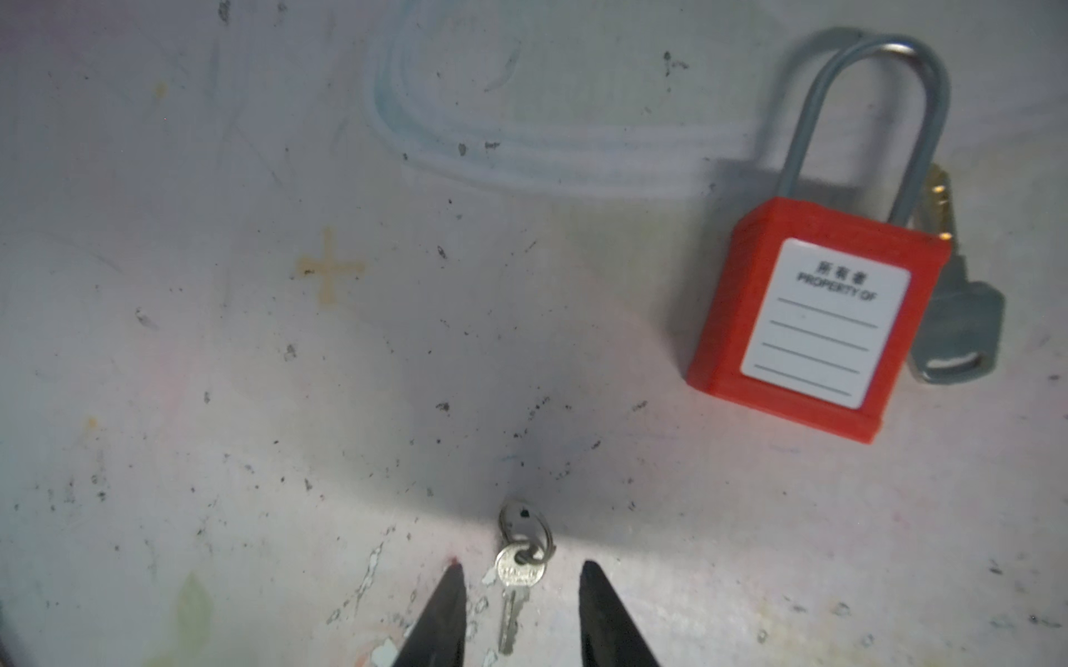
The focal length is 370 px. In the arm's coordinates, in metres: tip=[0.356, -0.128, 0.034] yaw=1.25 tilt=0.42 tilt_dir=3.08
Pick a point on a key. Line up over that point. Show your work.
Key: at (958, 334)
Going straight down, the gripper lands at: (525, 528)
Error right in the image ≈ 0.115 m
Error up in the image ≈ 0.058 m
Image right, in the arm's axes = (cos(yaw), sin(yaw)) = (cos(1.25), sin(1.25)) = (0.315, 0.949)
Image up, in the arm's axes = (-sin(yaw), cos(yaw)) = (-0.949, 0.315)
Move = error right * image right + error up * image up = 0.115 * (0.315, 0.949) + 0.058 * (-0.949, 0.315) = (-0.019, 0.127) m
Goal = tip + move = (0.356, -0.128) + (-0.019, 0.127) = (0.337, -0.001) m
Length of the move = sqrt((-0.019)^2 + 0.127^2) = 0.128 m
Lined up to begin with (within 0.02 m)? 0.128 >= 0.02, so no
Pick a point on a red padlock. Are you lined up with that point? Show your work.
Red padlock: at (829, 279)
Going straight down, the gripper lands at: (525, 528)
Error right in the image ≈ 0.071 m
Error up in the image ≈ 0.070 m
Image right, in the arm's axes = (cos(yaw), sin(yaw)) = (cos(1.25), sin(1.25)) = (0.315, 0.949)
Image up, in the arm's axes = (-sin(yaw), cos(yaw)) = (-0.949, 0.315)
Move = error right * image right + error up * image up = 0.071 * (0.315, 0.949) + 0.070 * (-0.949, 0.315) = (-0.044, 0.089) m
Goal = tip + move = (0.356, -0.128) + (-0.044, 0.089) = (0.312, -0.039) m
Length of the move = sqrt((-0.044)^2 + 0.089^2) = 0.099 m
Lined up (within 0.02 m)? 0.099 >= 0.02, so no
